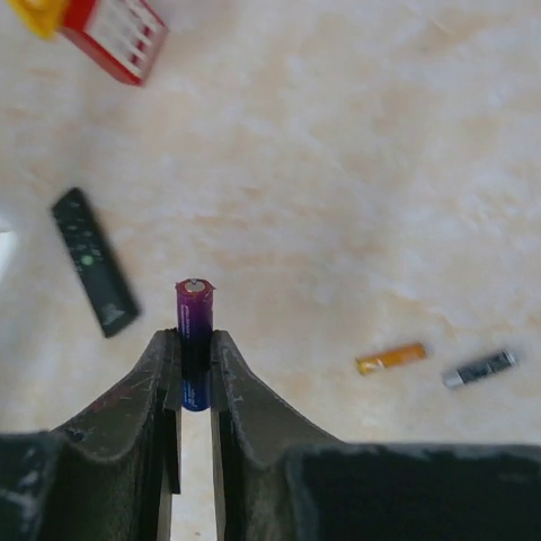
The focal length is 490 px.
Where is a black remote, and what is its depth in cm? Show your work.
Location: (90, 253)
Endpoints: (75, 270), (112, 253)
Apparent size = sqrt((112 - 75)^2 + (270 - 253)^2) = 41 px
Actual size: about 3.9 cm
Depth = focal length * actual size / apparent size = 490 * 3.9 / 41 = 46.6 cm
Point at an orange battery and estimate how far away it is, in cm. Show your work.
Location: (406, 354)
Endpoints: (358, 367), (424, 349)
Apparent size = sqrt((424 - 358)^2 + (367 - 349)^2) = 68 px
Actual size: about 4.3 cm
Depth = focal length * actual size / apparent size = 490 * 4.3 / 68 = 31.0 cm
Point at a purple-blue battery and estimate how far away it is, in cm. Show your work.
Location: (193, 290)
Endpoints: (194, 278), (194, 410)
Apparent size = 410 - 278 = 132 px
Actual size: about 4.0 cm
Depth = focal length * actual size / apparent size = 490 * 4.0 / 132 = 14.8 cm
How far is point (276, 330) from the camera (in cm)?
36.4
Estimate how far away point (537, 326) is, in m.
0.29
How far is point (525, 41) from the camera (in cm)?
32.1
